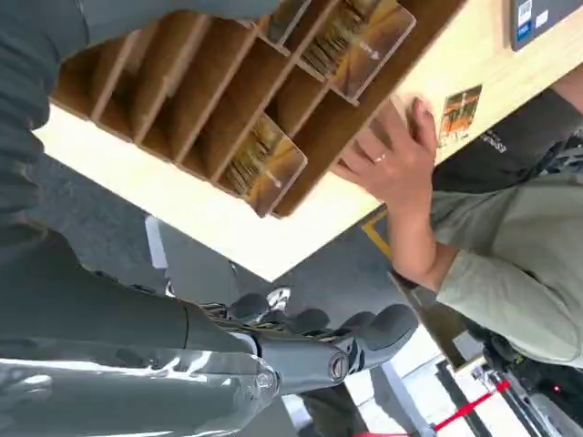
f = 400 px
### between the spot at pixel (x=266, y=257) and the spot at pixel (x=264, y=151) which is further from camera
The spot at pixel (x=266, y=257)

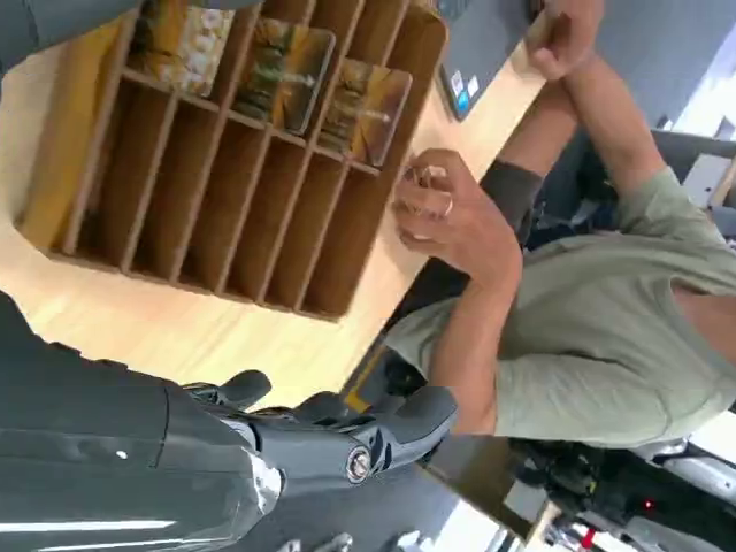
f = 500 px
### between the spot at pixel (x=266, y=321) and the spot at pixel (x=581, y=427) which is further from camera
The spot at pixel (x=581, y=427)

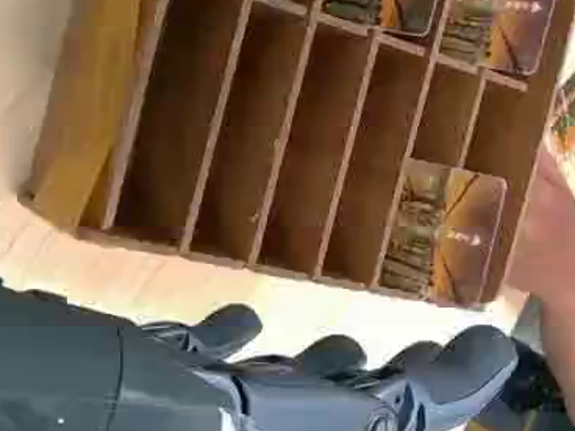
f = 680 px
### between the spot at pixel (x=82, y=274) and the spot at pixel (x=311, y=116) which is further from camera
The spot at pixel (x=82, y=274)

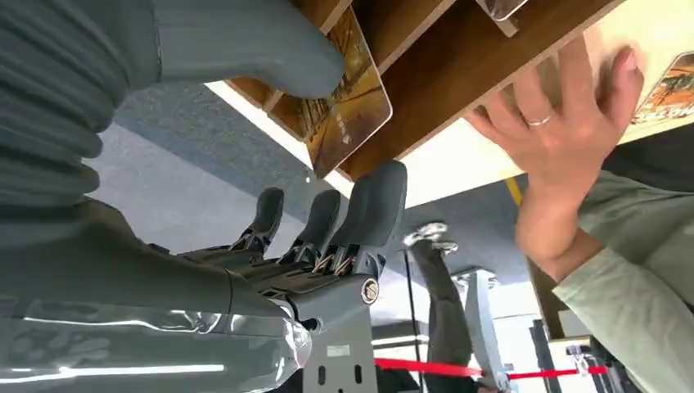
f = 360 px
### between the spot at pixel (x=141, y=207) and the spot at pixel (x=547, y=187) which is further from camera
The spot at pixel (x=141, y=207)

